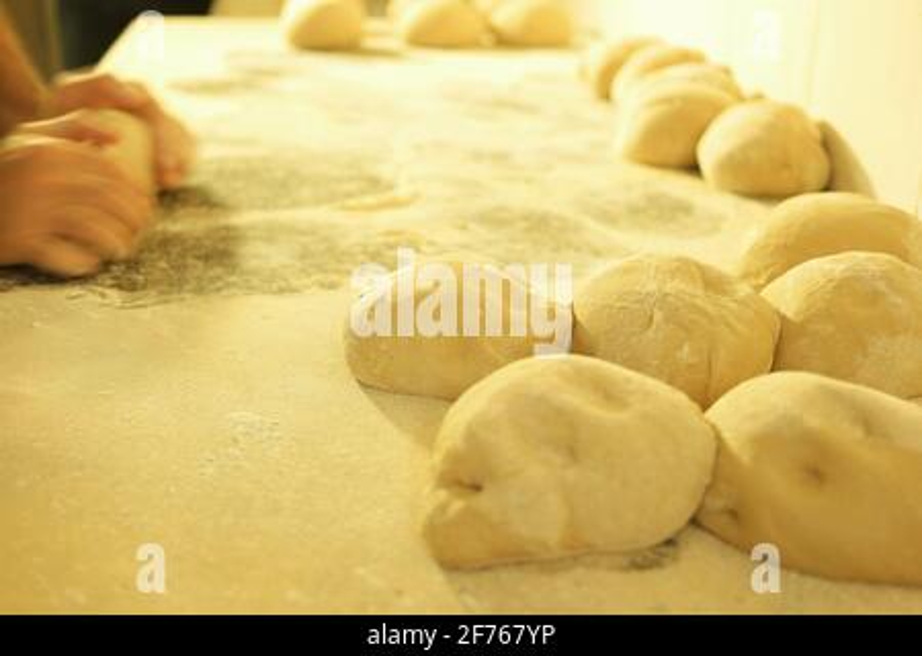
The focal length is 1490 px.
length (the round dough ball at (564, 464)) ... 125 millimeters
